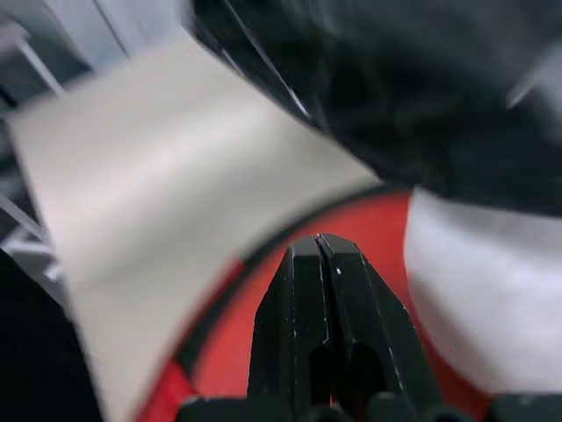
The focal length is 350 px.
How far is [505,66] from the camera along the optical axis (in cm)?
8.6

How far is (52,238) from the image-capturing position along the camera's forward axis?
0.939 feet

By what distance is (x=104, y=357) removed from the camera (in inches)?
7.35

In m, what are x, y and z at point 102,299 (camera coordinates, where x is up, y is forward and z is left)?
(-0.056, 0.219, 0.111)

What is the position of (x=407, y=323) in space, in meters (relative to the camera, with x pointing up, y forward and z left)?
(-0.021, 0.065, -0.025)

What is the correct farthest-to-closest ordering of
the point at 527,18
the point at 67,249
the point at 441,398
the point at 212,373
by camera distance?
the point at 67,249, the point at 212,373, the point at 527,18, the point at 441,398

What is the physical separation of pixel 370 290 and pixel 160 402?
0.389 feet

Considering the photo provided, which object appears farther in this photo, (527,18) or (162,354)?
(162,354)

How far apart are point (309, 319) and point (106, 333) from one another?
17.6 centimetres

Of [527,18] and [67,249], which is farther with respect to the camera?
[67,249]

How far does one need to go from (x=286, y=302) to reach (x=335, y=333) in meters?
0.011

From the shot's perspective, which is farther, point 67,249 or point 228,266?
point 67,249

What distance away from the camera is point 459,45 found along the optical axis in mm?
90

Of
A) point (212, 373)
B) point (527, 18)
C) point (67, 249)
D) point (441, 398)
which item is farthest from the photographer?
point (67, 249)

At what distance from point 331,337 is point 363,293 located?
0.48 inches

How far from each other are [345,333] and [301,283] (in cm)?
1.4

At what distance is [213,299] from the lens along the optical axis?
0.169 m

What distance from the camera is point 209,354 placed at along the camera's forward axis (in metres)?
0.152

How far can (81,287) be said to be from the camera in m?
0.234

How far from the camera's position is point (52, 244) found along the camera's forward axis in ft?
0.919

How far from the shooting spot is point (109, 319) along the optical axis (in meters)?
0.205

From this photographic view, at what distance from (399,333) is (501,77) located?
7.1cm

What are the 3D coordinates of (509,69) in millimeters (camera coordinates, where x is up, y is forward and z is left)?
(36, 86, -59)
